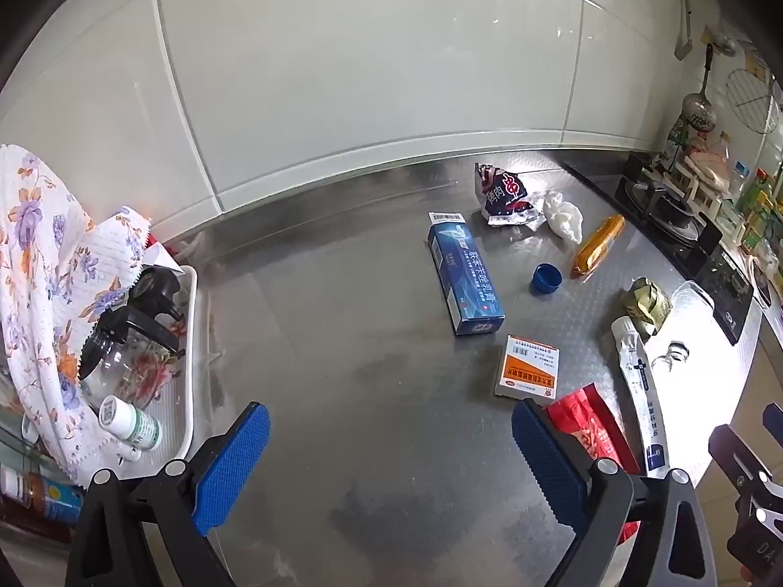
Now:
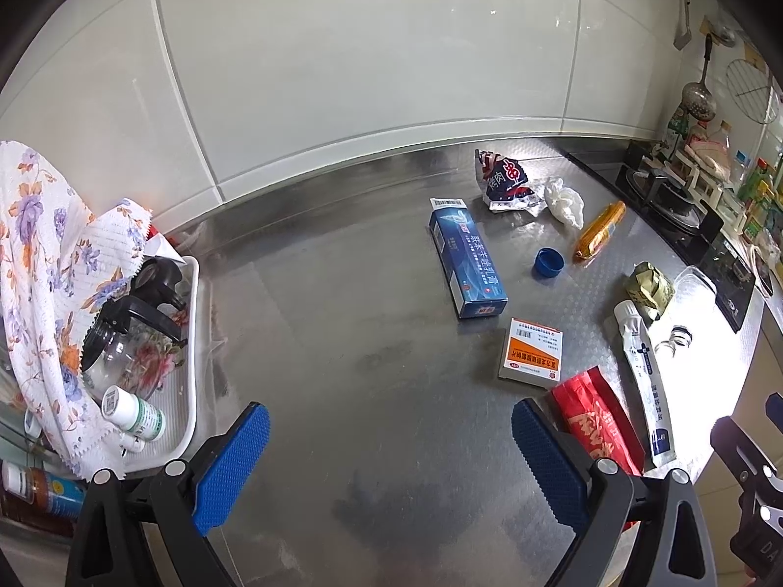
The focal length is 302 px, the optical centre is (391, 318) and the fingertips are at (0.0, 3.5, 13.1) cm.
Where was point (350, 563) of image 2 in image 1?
[345, 571]
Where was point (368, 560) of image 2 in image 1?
[364, 569]
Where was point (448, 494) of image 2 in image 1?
[443, 509]
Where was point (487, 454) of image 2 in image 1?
[482, 470]
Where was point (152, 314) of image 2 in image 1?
[150, 325]
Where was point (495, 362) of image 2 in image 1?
[491, 377]
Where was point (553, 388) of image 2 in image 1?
[548, 405]
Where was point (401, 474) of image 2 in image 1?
[397, 486]
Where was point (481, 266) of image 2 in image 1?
[479, 283]
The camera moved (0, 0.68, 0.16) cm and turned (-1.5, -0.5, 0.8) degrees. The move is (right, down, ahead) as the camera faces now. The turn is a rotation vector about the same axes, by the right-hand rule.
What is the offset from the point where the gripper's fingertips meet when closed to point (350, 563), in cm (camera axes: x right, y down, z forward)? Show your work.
In image 1: (345, 571)
Lens distortion: too large to triangulate
Depth ~ 15.9 cm
Right of the camera ~ -2.9 cm
Down from the camera ~ 17.3 cm
From the fingertips = (right, down, depth) - fingertips = (-2.9, 17.3, 15.9) - (0.0, 3.5, 13.1) = (-2.9, 13.8, 2.8) cm
Is that point where the fingertips would close? no
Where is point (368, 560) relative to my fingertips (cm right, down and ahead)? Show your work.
In image 1: (364, 569)
Lens distortion: too large to triangulate
Depth ~ 16.0 cm
Right of the camera ~ -1.6 cm
Down from the camera ~ 17.0 cm
From the fingertips = (right, down, depth) - fingertips = (-1.6, 17.0, 16.0) - (0.0, 3.5, 13.1) = (-1.6, 13.5, 2.9) cm
Is that point where the fingertips would close? no
